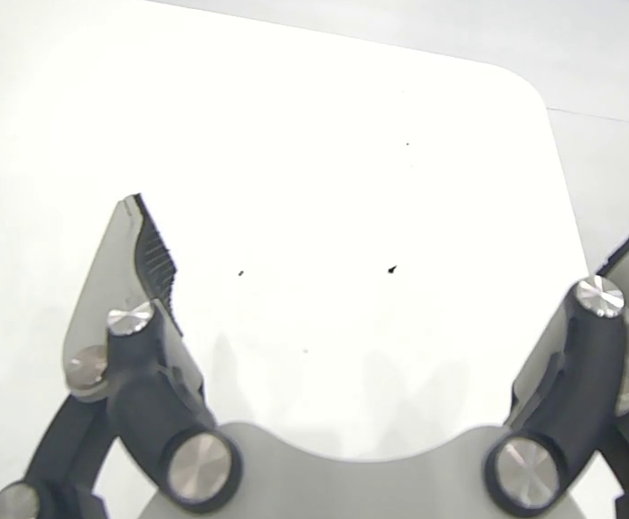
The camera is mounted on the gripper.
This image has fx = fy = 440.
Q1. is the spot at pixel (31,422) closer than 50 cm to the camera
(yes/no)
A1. Yes.

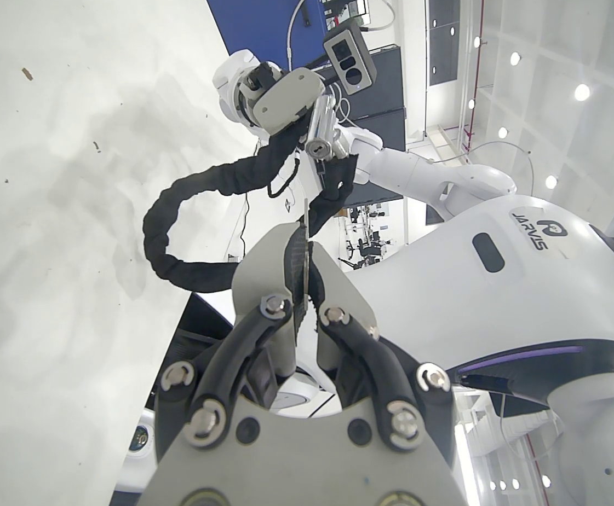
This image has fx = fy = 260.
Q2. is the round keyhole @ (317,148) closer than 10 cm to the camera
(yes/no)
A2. No.

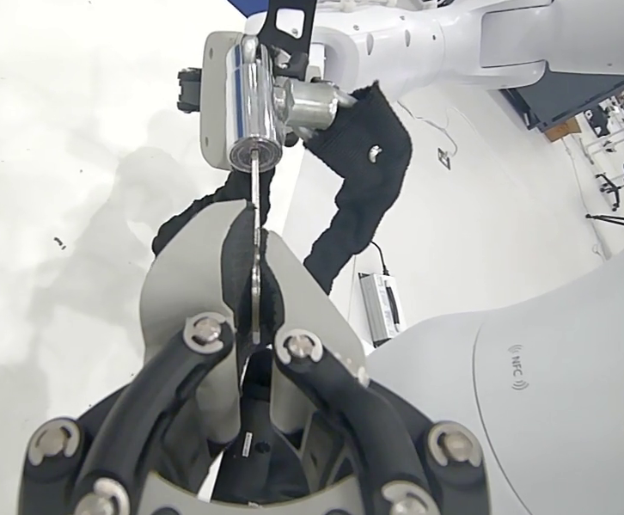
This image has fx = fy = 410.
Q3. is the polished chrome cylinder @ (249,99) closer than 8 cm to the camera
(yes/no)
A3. No.

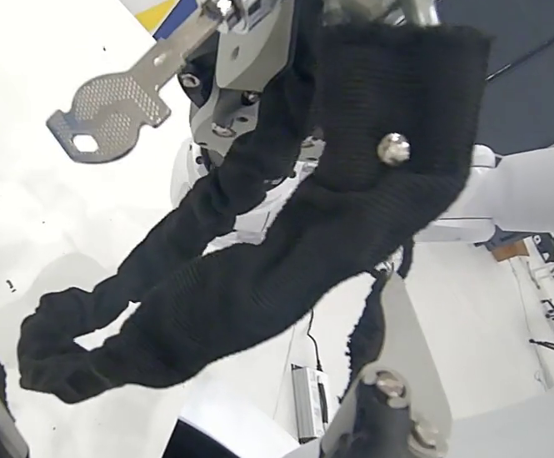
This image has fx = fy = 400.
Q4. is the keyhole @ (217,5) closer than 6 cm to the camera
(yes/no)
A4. No.

